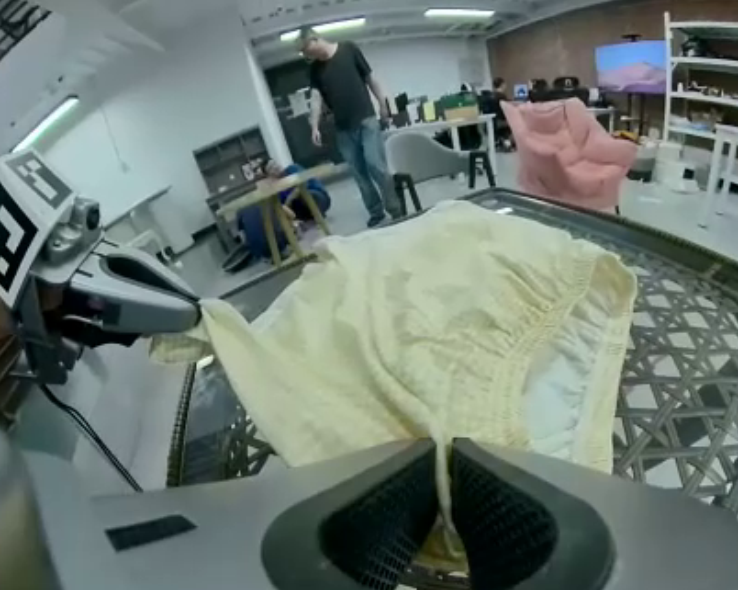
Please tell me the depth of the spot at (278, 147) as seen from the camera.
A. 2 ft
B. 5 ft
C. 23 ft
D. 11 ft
D.
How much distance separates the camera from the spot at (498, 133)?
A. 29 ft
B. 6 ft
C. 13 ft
C.
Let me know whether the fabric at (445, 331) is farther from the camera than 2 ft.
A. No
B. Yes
A.
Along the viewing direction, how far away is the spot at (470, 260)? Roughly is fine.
1 ft.
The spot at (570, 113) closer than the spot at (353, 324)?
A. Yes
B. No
B.
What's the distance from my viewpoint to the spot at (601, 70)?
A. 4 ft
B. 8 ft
B.
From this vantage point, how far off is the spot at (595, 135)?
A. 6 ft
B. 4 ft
B.
